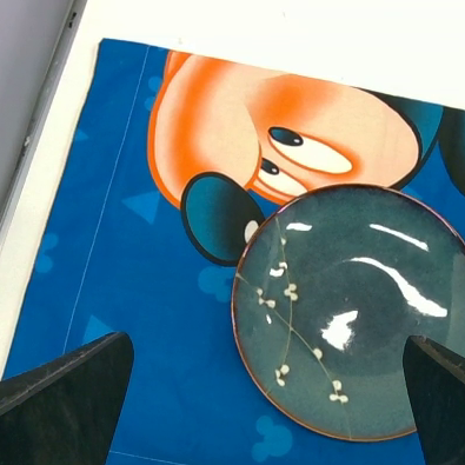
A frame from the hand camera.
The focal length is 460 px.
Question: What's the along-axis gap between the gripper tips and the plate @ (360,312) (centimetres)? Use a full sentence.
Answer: Projected onto the approach axis, the distance from the fingertips to the plate @ (360,312) comes to 15.5 centimetres.

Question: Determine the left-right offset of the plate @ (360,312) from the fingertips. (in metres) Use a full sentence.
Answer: For the fingers to line up with the plate @ (360,312), the hand should shift 0.070 metres right.

